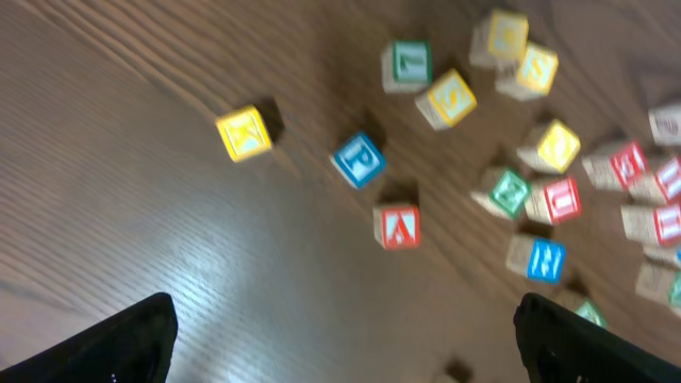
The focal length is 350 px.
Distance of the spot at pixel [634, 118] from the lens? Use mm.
319 millimetres
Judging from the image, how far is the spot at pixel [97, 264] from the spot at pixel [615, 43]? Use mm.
481 millimetres
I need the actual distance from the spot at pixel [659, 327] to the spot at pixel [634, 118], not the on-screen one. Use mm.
209 millimetres
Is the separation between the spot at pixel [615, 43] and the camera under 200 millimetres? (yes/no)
no
